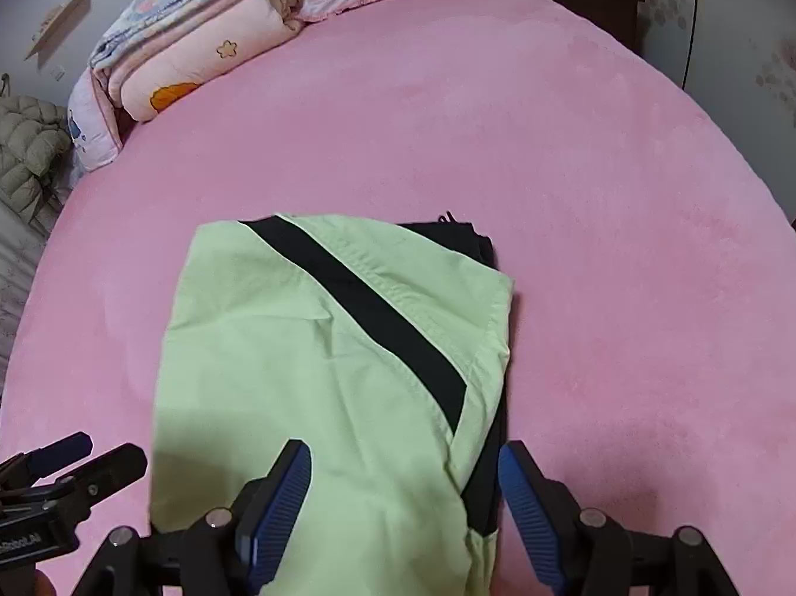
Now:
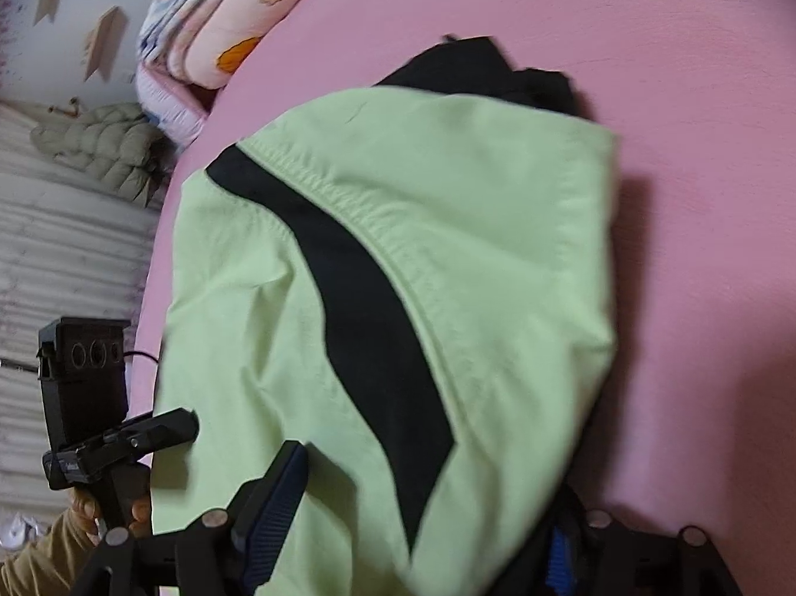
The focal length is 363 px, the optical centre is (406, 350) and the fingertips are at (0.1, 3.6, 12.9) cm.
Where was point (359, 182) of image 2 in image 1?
[396, 278]
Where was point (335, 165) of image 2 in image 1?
[385, 266]
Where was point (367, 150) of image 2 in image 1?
[408, 265]
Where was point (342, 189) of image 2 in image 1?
[383, 279]
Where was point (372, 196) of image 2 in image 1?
[402, 287]
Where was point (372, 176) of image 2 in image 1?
[409, 279]
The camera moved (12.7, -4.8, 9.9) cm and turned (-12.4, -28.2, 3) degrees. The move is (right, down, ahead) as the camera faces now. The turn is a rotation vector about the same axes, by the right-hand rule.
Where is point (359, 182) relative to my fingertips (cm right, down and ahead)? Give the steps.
Match in image 1: (396, 278)
Lens distortion: small
With the camera's turn undone = (396, 278) rotated by (12.4, 28.2, -3) degrees = (588, 170)
Parallax in x = 588 - 359 = 229 px
Pixels from centre = 588 - 406 = 182 px
Depth = (focal length * move right - pixels from centre * move ahead) / parallax = (363 * 12.7 - 182 * 9.9) / 229 = (4610.1 - 1801.8) / 229 = 2808.3 / 229 = 12.3 cm
Right of the camera ~ -1.7 cm
Down from the camera ~ -6.2 cm
From the fingertips = (right, down, depth) - fingertips = (-1.7, -6.2, 12.3) - (0.1, 3.6, 12.9) = (-1.8, -9.8, -0.6) cm
Is that point where the fingertips would close? no
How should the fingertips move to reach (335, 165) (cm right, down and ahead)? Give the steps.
Match in image 1: (385, 266)
Lens distortion: large, but it has little effect on this depth
With the camera's turn undone = (385, 266) rotated by (12.4, 28.2, -3) degrees = (574, 158)
Parallax in x = 574 - 335 = 239 px
Pixels from centre = 574 - 406 = 168 px
Depth = (focal length * move right - pixels from centre * move ahead) / parallax = (363 * 12.7 - 168 * 9.9) / 239 = (4610.1 - 1663.2) / 239 = 2946.9 / 239 = 12.3 cm
Right of the camera ~ -2.7 cm
Down from the camera ~ -7.1 cm
From the fingertips = (right, down, depth) - fingertips = (-2.7, -7.1, 12.3) - (0.1, 3.6, 12.9) = (-2.8, -10.7, -0.6) cm
Is that point where the fingertips would close? no
